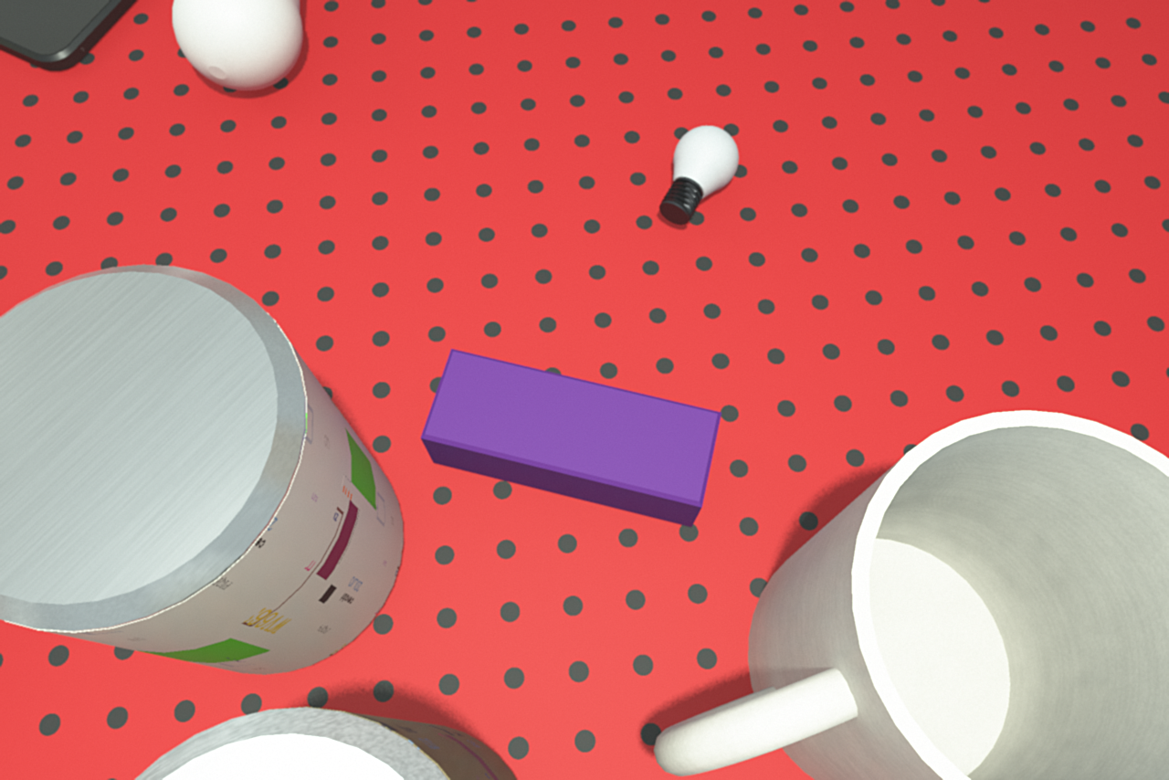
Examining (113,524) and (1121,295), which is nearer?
(113,524)

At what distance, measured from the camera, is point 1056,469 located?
186 millimetres

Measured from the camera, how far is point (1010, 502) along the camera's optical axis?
208 millimetres

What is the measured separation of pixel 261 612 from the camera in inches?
7.24

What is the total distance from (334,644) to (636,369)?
12.5 centimetres

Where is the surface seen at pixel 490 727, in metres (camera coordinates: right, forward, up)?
(-0.027, 0.245, -0.096)

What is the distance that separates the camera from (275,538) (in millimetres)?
165

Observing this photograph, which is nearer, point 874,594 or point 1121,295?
point 874,594

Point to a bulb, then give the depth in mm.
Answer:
(699,171), 295 mm

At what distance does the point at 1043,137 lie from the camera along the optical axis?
325 mm

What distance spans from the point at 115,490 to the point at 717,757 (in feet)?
0.40

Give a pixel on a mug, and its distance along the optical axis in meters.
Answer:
(968, 619), 0.253 meters

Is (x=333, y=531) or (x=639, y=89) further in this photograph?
(x=639, y=89)

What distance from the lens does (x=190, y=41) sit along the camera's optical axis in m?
0.30

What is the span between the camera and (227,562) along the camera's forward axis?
156 mm

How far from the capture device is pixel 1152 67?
33.8 cm

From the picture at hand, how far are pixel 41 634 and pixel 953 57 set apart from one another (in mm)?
375

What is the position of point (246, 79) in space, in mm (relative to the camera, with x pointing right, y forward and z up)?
(-121, 309, 111)

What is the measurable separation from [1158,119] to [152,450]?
0.36 meters
